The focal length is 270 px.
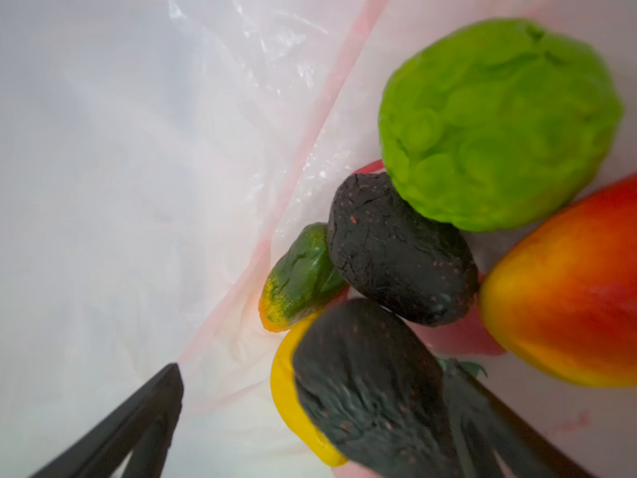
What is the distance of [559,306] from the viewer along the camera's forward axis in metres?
0.079

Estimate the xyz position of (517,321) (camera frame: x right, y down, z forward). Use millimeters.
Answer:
(65, 25, 90)

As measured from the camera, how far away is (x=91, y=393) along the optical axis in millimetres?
417

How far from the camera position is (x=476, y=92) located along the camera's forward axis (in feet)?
0.234

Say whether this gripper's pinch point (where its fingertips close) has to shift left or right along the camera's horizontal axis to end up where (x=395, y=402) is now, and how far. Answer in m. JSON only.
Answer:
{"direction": "right", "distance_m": 0.029}

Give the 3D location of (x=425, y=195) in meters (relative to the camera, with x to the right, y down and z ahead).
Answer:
(0.036, -0.014, 0.091)

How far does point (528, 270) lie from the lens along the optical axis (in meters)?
0.086

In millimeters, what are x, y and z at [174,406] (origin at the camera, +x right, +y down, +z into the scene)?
(-50, 54, 93)

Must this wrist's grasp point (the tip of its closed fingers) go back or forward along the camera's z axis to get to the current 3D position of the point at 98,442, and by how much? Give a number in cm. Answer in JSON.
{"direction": "back", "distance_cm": 3.4}

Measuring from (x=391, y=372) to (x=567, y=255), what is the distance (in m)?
0.064

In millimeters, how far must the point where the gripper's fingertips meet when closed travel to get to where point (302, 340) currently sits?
25

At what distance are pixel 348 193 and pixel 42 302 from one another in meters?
0.516

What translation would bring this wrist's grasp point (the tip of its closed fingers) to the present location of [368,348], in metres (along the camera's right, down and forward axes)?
(0.021, -0.008, 0.008)

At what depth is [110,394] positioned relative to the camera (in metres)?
0.417

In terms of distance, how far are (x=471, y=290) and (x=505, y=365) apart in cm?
5.1

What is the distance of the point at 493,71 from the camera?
70 mm

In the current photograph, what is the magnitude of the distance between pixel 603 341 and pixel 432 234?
0.052 meters

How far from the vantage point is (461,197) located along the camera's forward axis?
8.5 cm

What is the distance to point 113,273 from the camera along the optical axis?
0.412 m

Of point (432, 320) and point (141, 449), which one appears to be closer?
point (141, 449)

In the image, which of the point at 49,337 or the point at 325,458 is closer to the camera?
the point at 325,458

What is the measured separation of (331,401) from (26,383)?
1.799ft

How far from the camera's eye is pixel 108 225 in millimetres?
418

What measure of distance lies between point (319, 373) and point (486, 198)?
0.273ft

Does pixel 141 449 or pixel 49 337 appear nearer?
pixel 141 449

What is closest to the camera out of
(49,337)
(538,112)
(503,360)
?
(538,112)

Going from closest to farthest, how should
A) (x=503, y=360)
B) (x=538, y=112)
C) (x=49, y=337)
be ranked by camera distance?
(x=538, y=112), (x=503, y=360), (x=49, y=337)
